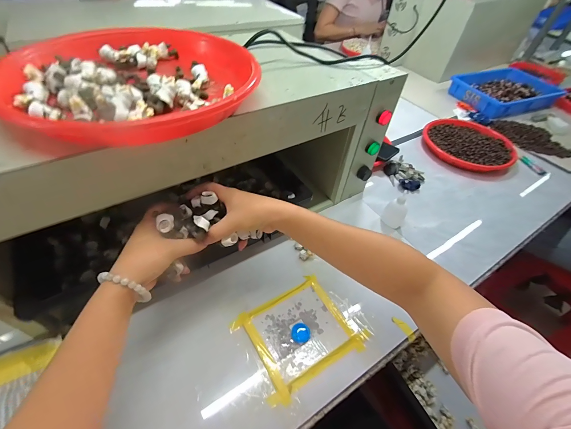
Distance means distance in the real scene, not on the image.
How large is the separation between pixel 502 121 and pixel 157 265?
3.876 ft

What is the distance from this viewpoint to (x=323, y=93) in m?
0.398

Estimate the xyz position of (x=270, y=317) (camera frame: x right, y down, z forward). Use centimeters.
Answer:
(-2.4, 17.0, 44.7)

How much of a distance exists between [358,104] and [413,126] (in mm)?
556

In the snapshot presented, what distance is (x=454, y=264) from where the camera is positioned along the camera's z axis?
55.6 centimetres

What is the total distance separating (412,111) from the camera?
102.1 cm

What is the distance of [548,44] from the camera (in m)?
1.590

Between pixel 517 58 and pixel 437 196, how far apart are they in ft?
4.229

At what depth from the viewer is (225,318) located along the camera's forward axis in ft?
1.448

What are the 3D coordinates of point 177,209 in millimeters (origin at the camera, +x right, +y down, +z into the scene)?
(-145, -7, 364)

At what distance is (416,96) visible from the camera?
1241 mm

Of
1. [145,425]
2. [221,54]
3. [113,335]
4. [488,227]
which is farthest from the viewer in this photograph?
[488,227]

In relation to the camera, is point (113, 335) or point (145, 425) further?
point (145, 425)

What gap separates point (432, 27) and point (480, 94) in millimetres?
365

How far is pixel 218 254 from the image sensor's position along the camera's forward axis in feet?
1.601

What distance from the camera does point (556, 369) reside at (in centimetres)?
20.5

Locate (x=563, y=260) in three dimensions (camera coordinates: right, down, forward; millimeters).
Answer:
(913, 151, 886)

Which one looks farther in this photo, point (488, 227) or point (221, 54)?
point (488, 227)

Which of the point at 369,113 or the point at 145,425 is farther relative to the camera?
the point at 369,113

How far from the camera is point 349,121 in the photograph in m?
0.463

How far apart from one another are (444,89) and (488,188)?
24.65 inches

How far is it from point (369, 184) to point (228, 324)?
0.517 meters

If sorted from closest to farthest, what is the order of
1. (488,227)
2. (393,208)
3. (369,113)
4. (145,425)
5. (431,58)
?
(145,425)
(369,113)
(393,208)
(488,227)
(431,58)
